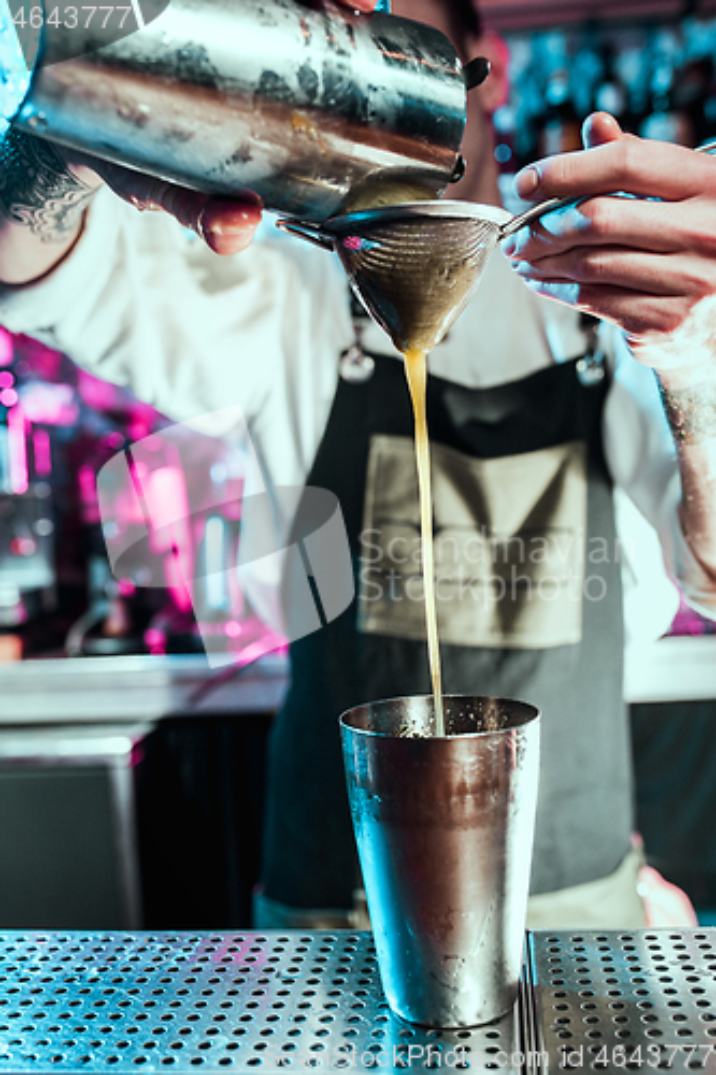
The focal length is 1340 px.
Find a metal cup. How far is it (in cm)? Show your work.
Location: (444, 848)
Endpoints: (431, 697), (452, 1024)
Size in pixels = √((452 − 431)² + (1024 − 697)²) = 328 px
Physical size ≈ 14.4 cm
Depth = focal length × physical size / size in pixels = 1340 × 14.4 / 328 = 58.8 cm
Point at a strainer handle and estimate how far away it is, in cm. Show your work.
Location: (536, 213)
Endpoints: (499, 231), (583, 196)
Size in pixels = √((583 − 499)² + (231 − 196)²) = 91 px
Physical size ≈ 4.6 cm
Depth = focal length × physical size / size in pixels = 1340 × 4.6 / 91 = 67.7 cm
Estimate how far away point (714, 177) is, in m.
0.690
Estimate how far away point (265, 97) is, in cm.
62.8
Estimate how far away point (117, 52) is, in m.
0.583
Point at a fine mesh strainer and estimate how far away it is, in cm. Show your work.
Location: (413, 261)
Endpoints: (282, 228), (540, 207)
Size in pixels = √((540 − 282)² + (228 − 207)²) = 259 px
Physical size ≈ 13.3 cm
Depth = focal length × physical size / size in pixels = 1340 × 13.3 / 259 = 68.8 cm
